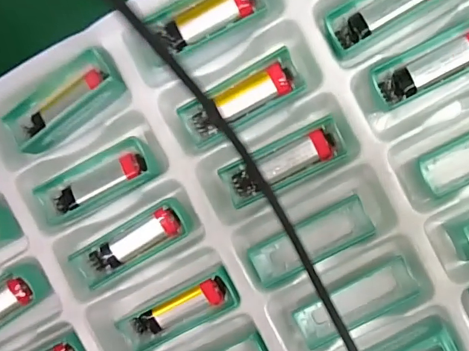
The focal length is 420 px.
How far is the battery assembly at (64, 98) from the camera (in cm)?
27.9
